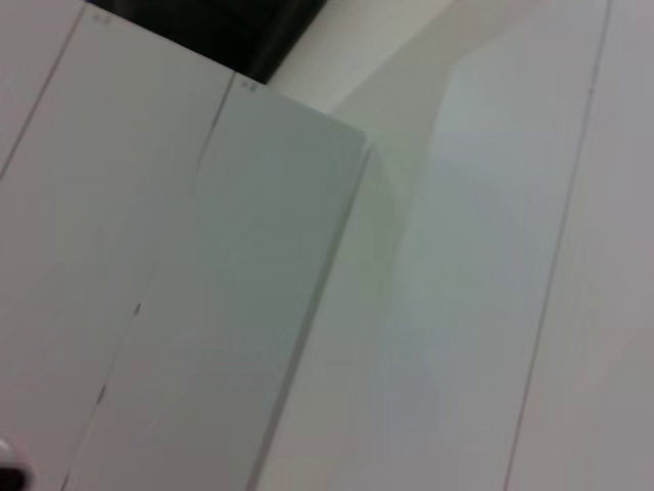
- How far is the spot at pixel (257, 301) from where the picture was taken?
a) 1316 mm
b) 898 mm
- a)
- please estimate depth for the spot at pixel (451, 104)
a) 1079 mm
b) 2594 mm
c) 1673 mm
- a)
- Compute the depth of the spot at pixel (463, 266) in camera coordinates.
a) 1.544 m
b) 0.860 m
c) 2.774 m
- b)
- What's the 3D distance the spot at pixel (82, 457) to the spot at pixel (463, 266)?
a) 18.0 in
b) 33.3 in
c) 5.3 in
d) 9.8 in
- b)
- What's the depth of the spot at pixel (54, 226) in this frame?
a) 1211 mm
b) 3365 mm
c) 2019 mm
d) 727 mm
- a)
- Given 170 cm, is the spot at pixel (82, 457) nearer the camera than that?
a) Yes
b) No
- a)
